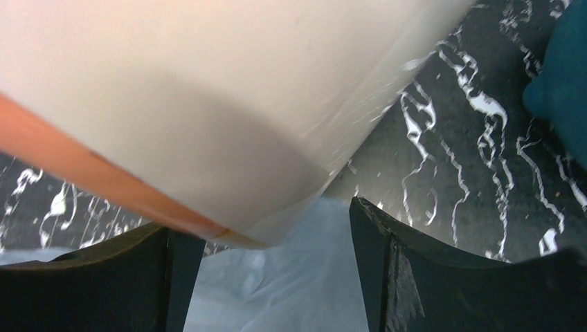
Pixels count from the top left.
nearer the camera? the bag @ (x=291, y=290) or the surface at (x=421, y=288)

The surface at (x=421, y=288) is closest.

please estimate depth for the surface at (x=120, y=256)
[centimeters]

7.5 centimeters from the camera.

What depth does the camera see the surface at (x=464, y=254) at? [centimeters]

Estimated at 7.8 centimeters.

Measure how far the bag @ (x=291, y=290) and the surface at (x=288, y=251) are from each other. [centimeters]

I'd say 2.9 centimeters.

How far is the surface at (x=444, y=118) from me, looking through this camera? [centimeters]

About 24.3 centimeters from the camera.

